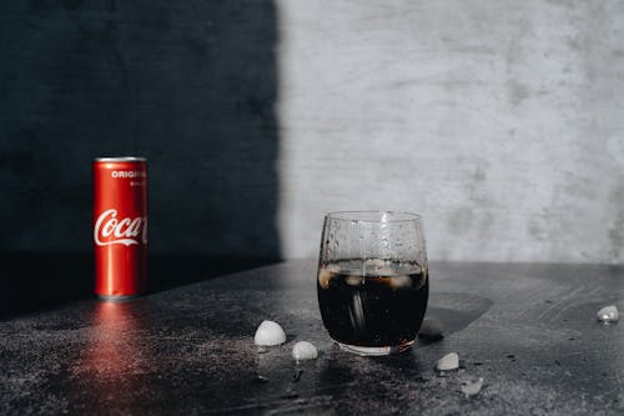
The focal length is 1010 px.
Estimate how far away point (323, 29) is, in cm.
115.2
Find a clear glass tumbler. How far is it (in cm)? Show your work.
Position in the image: (372, 280)
Opposite edges: (371, 211), (375, 354)
Apparent span = sqrt((375 - 371)**2 + (354 - 211)**2) = 143 px
Actual span ~ 10.3 cm
Distance from the camera = focal length * actual span / apparent span = 1010 * 10.3 / 143 = 72.7 cm
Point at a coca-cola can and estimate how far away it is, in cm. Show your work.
Position in the image: (120, 226)
Opposite edges: (120, 158), (120, 299)
Apparent span = 299 - 158 = 141 px
Actual span ~ 12.5 cm
Distance from the camera = focal length * actual span / apparent span = 1010 * 12.5 / 141 = 89.5 cm
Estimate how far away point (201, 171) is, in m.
1.18
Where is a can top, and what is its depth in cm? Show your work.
Position in the image: (119, 159)
Opposite edges: (95, 160), (145, 159)
Apparent span = sqrt((145 - 95)**2 + (160 - 159)**2) = 50 px
Actual span ~ 4.4 cm
Distance from the camera = focal length * actual span / apparent span = 1010 * 4.4 / 50 = 88.9 cm
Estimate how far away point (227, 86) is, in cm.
116.7
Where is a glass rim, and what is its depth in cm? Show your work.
Position in the image: (373, 216)
Opposite edges: (325, 215), (421, 216)
Apparent span = sqrt((421 - 325)**2 + (216 - 215)**2) = 96 px
Actual span ~ 7.5 cm
Distance from the camera = focal length * actual span / apparent span = 1010 * 7.5 / 96 = 78.9 cm
